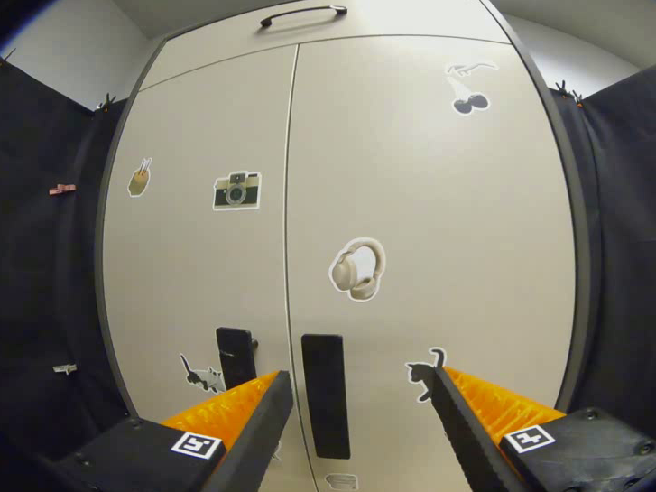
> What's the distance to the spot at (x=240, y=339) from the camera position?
0.206 meters
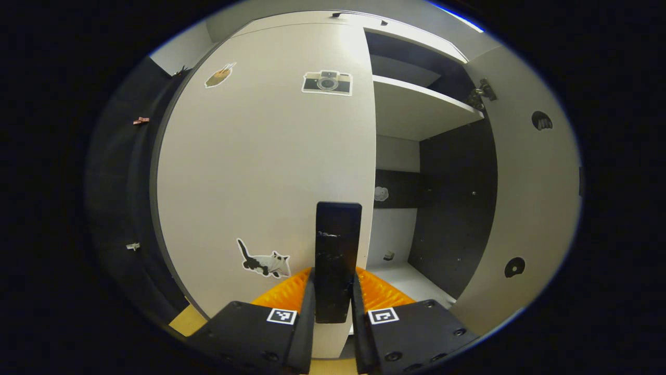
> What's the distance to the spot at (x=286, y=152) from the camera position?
0.138 meters
